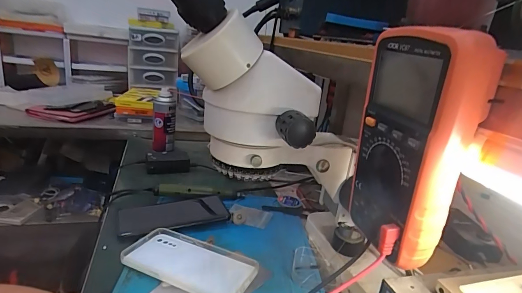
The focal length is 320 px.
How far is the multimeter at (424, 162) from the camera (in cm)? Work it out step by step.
Edge pixels: (463, 29), (390, 263)
Actual span parallel to the image plane ≈ 19.2 cm
Span in pixels = √((463 - 390)² + (263 - 29)²) = 245 px
Depth = focal length · actual span / span in pixels = 320 · 19.2 / 245 = 25.1 cm
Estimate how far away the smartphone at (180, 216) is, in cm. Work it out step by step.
Edge pixels: (117, 225), (227, 209)
Actual span parallel to the image plane ≈ 17.7 cm
Span in pixels = √((227 - 117)² + (225 - 209)²) = 111 px
Depth = focal length · actual span / span in pixels = 320 · 17.7 / 111 = 51.0 cm
